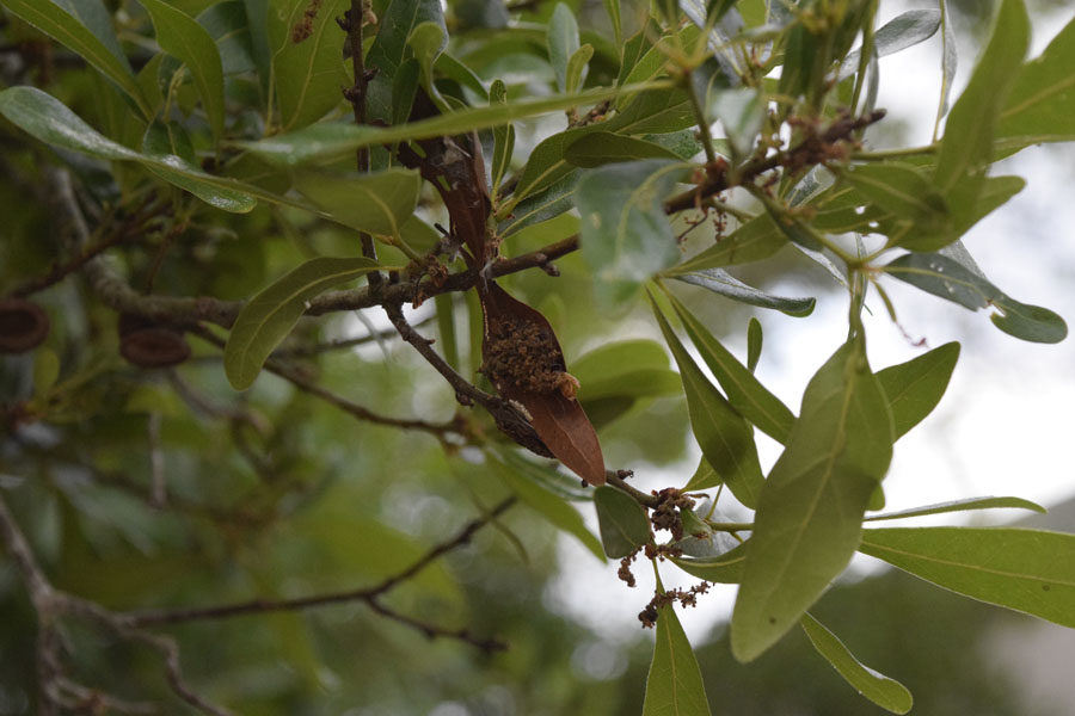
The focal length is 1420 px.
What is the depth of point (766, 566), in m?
0.27
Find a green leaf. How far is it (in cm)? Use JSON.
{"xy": [815, 499], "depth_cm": 27.4}
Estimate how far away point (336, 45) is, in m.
0.34
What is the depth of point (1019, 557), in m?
0.30
